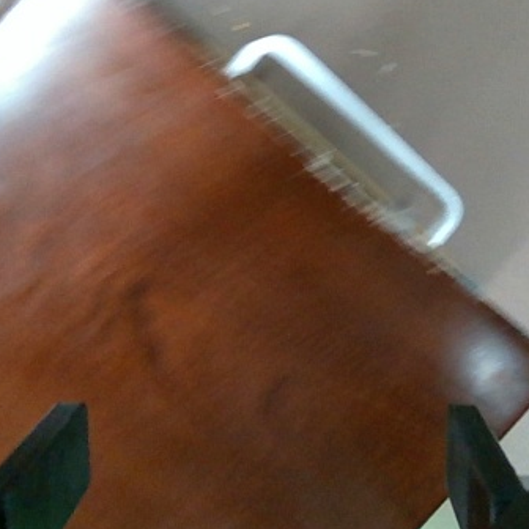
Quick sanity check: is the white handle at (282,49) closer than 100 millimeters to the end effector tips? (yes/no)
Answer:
No.
